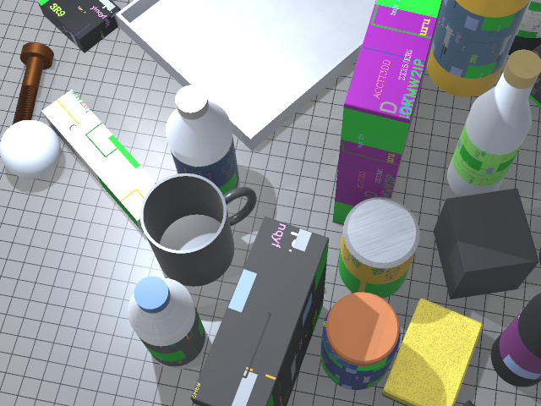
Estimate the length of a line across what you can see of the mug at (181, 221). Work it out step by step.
Real span ≈ 10.8 cm
Edge pixels: (141, 205), (233, 243)
Span in pixels = √((233 − 141)² + (243 − 205)²) = 100 px
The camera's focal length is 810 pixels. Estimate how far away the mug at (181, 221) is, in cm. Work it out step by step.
Distance from the camera = focal length × real span ÷ span in pixels = 810 × 10.8 ÷ 100 = 87.5 cm
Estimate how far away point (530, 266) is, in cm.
80.0
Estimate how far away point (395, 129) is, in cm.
68.7
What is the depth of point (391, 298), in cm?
87.3
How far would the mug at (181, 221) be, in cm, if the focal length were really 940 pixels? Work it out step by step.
Distance from the camera = focal length × real span ÷ span in pixels = 940 × 10.8 ÷ 100 = 101.5 cm
